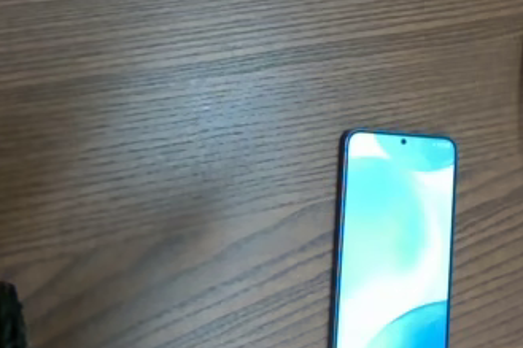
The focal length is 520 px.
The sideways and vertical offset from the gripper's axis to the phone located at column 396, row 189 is 7.4 centimetres right and 9.7 centimetres down.
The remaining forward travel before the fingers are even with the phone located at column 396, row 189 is 19.0 centimetres.
